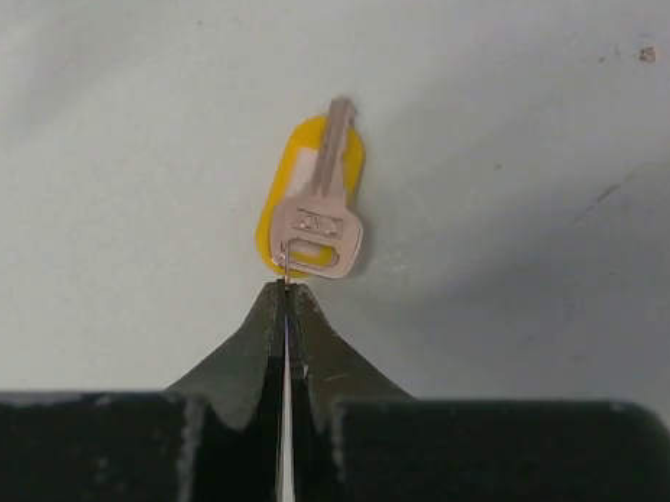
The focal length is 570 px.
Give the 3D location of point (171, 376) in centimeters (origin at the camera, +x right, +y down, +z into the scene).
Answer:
(-5.2, 4.0, 17.6)

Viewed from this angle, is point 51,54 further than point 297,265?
Yes

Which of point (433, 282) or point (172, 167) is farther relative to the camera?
point (172, 167)

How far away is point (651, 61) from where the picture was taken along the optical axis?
14.8cm

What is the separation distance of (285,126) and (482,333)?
8.2cm

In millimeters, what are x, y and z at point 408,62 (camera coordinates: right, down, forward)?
(21, -54, 163)

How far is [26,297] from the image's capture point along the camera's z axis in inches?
7.51

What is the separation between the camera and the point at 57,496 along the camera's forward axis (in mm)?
30

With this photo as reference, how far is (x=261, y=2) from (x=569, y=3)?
90mm

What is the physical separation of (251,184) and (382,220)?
4.2 centimetres

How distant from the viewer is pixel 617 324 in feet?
0.48

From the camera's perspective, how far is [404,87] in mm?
163

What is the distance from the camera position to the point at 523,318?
15.2 centimetres

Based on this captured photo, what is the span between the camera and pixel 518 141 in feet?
0.51

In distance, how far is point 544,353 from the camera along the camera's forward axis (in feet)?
0.49

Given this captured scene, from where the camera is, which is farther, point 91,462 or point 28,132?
point 28,132

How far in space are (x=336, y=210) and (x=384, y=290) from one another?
0.086ft

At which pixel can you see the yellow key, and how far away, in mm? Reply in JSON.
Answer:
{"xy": [316, 209], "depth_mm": 159}
